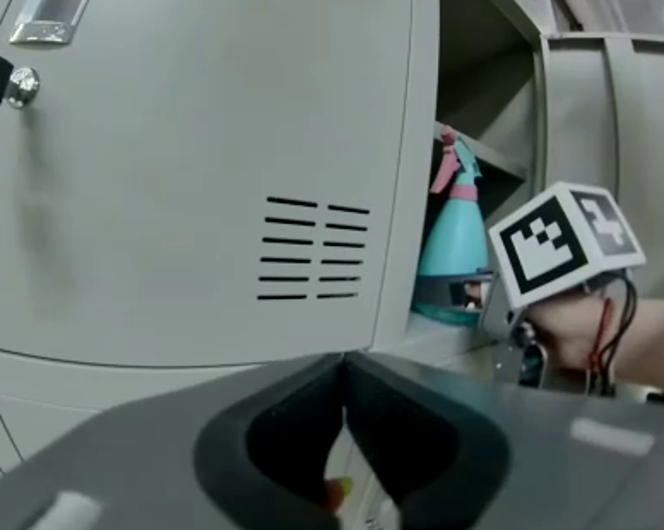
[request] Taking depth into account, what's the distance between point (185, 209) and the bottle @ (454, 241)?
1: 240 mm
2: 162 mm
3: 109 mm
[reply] 1
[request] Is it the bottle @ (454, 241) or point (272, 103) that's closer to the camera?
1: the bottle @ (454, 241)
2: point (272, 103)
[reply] 2
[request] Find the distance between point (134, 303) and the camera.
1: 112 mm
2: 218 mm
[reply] 1
